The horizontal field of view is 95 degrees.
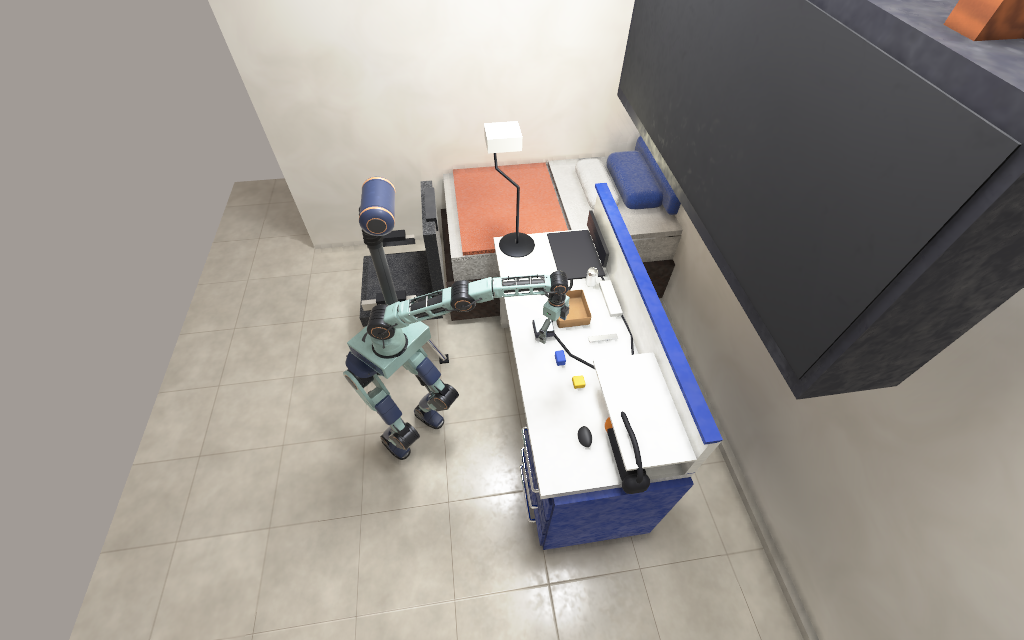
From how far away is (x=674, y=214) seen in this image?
2.945m

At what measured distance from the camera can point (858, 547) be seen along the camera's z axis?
178.6cm

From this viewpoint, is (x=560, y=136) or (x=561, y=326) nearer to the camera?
(x=561, y=326)

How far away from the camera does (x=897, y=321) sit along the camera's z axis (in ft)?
3.114

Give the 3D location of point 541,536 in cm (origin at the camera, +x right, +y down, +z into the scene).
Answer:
(13.8, 101.5, 219.7)

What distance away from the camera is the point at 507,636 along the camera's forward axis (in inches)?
82.73

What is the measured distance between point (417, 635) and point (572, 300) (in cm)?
169.4

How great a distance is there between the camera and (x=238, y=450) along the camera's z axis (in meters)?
2.626

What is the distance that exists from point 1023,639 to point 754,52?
1715 millimetres

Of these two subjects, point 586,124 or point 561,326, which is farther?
point 586,124

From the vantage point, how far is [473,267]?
2.858 m

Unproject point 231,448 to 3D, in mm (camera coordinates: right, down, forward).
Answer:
(-1577, 722, 2633)

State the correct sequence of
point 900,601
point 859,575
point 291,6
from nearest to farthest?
point 900,601, point 859,575, point 291,6

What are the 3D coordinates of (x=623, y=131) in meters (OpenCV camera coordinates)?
(0.771, -1.304, 3.240)

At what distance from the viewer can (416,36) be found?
2.593 meters

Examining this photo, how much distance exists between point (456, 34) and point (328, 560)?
284.7 cm

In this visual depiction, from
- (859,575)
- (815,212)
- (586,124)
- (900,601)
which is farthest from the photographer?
(586,124)

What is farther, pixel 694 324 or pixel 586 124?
pixel 586 124

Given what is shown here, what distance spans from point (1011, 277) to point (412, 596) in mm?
2365

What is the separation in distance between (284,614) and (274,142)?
8.613ft

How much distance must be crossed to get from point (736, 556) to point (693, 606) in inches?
13.36

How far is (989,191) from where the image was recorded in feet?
2.334

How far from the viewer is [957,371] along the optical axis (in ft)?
4.434
